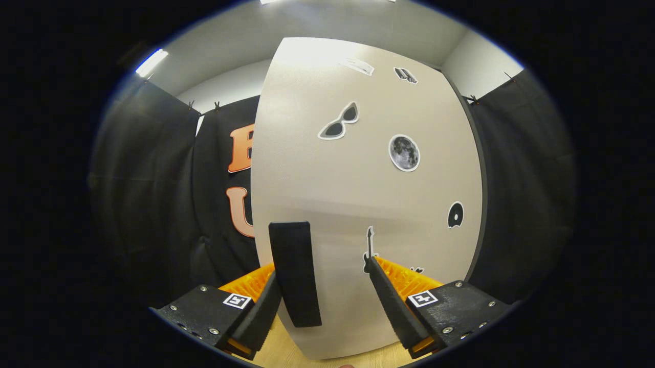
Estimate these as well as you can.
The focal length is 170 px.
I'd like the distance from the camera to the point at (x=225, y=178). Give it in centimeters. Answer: 91.1 cm
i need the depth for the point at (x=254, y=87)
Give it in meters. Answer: 0.980 m
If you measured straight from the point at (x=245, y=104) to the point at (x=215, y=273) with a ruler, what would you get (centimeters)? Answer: 139.7 cm
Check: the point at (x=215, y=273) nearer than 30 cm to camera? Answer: No
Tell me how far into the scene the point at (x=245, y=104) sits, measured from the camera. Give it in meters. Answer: 0.940 m
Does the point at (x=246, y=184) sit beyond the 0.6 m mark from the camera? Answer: Yes
